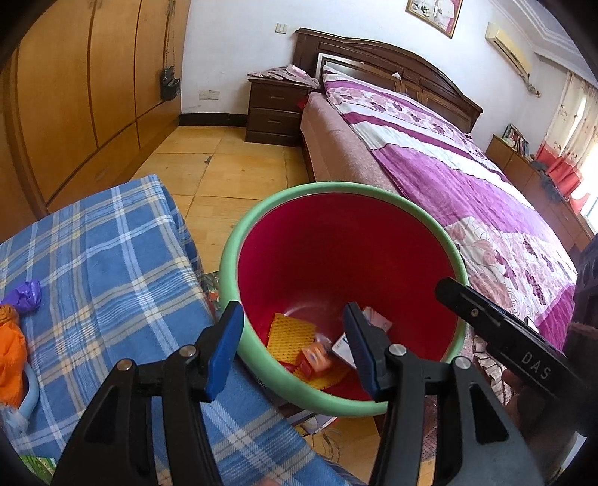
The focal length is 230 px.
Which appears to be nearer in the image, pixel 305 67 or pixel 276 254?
pixel 276 254

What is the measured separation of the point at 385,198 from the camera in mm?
260

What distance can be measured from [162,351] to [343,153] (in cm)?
81.9

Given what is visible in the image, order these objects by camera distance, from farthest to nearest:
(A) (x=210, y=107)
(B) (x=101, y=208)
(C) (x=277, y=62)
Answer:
(A) (x=210, y=107) → (C) (x=277, y=62) → (B) (x=101, y=208)

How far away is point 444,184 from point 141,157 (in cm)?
159.2

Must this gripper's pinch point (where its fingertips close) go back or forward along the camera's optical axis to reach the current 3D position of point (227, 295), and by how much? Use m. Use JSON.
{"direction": "forward", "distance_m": 0.019}

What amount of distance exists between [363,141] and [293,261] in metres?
0.69

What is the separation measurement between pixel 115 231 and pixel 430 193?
25.03 inches

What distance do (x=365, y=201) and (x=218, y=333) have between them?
23.6 cm

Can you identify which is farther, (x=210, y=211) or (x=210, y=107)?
(x=210, y=107)

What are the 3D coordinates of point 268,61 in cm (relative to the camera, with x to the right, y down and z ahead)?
(-21.8, -150.0, 139.7)

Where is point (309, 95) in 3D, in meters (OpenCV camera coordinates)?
(0.095, -1.080, 1.372)

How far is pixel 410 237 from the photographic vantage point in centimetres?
26.0

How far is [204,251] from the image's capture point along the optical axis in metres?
0.89

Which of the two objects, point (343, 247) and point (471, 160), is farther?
point (471, 160)

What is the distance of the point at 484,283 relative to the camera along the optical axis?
1.031 feet

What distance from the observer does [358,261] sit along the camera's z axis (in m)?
0.33

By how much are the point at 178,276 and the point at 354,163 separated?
67.6 centimetres

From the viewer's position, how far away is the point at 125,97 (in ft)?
2.43

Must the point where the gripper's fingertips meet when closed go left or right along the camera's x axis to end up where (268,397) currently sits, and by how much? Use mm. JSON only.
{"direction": "left", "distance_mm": 19}

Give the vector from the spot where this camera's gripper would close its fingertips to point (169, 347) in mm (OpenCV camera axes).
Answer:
(-93, 40, 9)

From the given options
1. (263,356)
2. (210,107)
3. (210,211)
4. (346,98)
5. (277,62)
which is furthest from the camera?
(210,107)

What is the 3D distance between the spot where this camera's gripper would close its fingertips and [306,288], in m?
0.25

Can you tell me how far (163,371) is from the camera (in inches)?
2.44

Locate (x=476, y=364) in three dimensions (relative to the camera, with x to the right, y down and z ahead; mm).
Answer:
(295, 191, 250)

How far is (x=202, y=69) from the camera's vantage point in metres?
1.36

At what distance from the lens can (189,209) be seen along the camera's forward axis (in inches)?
40.54
